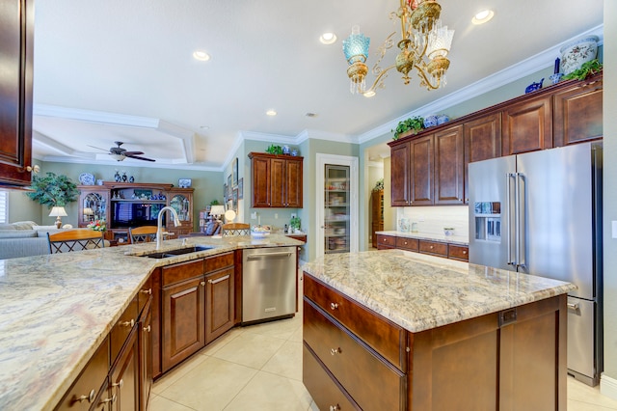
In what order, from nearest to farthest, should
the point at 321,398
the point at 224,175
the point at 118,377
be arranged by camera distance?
the point at 118,377 < the point at 321,398 < the point at 224,175

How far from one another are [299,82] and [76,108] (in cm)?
359

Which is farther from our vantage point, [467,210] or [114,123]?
[114,123]

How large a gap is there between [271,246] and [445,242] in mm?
2071

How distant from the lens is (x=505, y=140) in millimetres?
2699

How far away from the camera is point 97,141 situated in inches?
228

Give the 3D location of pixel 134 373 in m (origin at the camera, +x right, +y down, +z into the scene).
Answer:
(-0.85, 0.82, 1.25)

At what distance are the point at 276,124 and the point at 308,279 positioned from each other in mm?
3663

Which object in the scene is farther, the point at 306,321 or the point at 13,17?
the point at 306,321

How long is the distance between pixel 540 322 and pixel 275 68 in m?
3.01

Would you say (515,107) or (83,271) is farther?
(515,107)

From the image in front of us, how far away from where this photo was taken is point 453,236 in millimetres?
3459

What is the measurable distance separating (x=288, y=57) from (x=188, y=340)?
277 cm

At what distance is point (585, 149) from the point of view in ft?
6.09

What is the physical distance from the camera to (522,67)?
277cm

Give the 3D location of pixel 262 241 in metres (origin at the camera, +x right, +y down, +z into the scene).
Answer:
(-0.51, 0.41, 2.88)

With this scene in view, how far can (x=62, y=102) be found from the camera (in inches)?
148

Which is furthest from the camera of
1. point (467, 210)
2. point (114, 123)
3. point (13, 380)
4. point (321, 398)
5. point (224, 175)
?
point (224, 175)

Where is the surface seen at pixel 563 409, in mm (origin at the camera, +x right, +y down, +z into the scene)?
(1205, 964, 1210)

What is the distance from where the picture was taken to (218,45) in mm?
2463

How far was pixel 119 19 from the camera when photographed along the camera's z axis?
2113mm

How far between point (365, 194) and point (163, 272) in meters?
4.29

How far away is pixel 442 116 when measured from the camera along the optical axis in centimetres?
352
